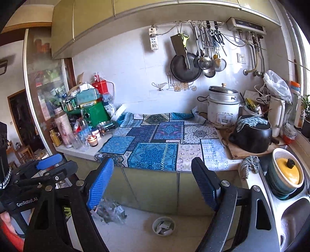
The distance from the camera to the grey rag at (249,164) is 38.7 cm.
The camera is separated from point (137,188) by 75.3 cm.
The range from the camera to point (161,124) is 93.9 cm.
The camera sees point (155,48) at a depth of 75.4 cm.
